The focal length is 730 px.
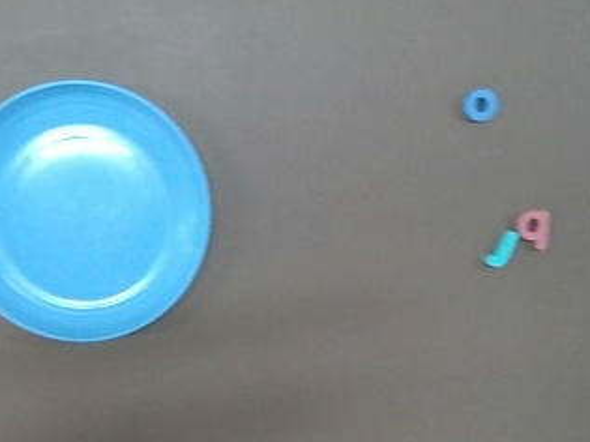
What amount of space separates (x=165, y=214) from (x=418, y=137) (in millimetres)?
210

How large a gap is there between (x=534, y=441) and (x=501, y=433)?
0.03 meters

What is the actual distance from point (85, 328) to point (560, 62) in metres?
0.43

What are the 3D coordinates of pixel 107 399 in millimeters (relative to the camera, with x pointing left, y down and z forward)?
(155, 147, 575)

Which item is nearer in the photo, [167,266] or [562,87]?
[167,266]

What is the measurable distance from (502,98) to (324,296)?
0.688ft

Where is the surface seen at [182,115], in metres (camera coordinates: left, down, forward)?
(0.088, -0.081, 0.571)

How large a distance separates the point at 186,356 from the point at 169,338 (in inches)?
0.84

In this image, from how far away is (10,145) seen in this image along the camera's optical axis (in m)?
0.54

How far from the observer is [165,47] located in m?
0.56

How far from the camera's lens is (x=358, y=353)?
616mm

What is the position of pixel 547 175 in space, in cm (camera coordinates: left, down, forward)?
(-20.2, -3.4, 63.6)

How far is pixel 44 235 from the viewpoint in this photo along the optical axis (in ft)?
1.80

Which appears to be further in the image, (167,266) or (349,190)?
(349,190)

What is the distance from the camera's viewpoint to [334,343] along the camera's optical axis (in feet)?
2.01

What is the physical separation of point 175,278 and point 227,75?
0.528 feet

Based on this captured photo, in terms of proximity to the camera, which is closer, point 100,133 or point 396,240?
point 100,133

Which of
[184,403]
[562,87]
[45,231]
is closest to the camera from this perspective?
[45,231]

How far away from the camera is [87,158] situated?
55.3cm

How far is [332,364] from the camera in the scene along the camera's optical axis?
0.61 metres

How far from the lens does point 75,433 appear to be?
572 mm

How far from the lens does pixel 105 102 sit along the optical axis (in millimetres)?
546

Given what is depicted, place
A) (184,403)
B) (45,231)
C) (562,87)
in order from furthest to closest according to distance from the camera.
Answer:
(562,87) > (184,403) > (45,231)
